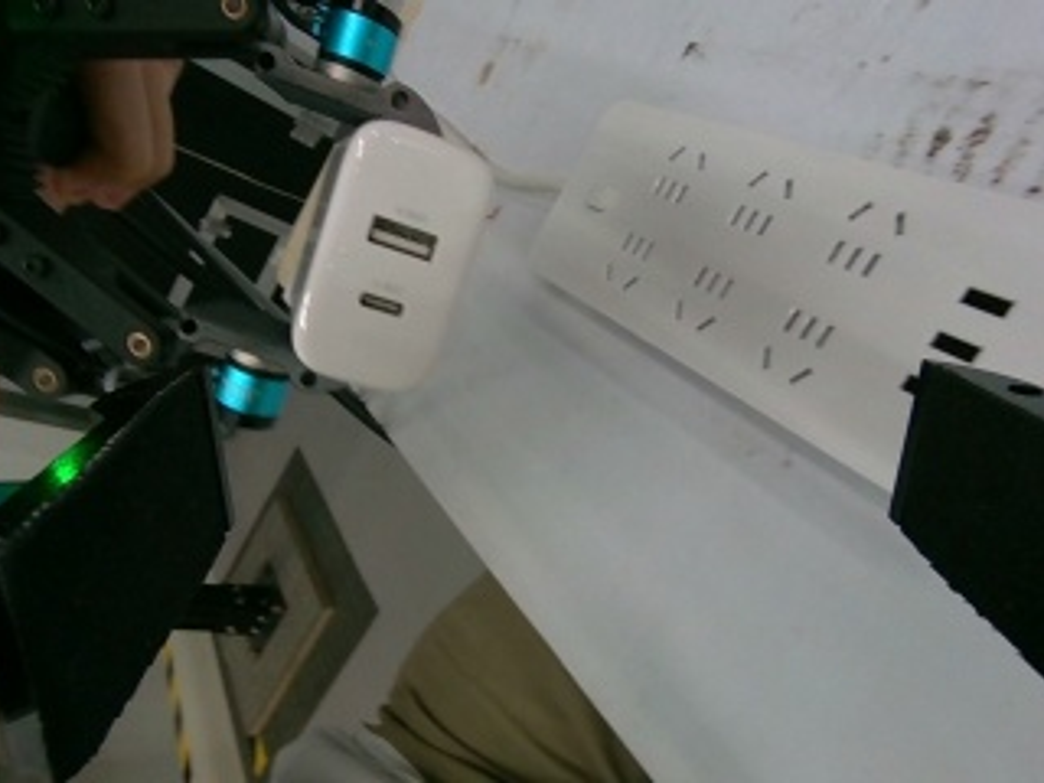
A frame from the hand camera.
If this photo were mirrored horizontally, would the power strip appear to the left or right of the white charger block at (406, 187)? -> left
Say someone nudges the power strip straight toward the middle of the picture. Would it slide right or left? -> left
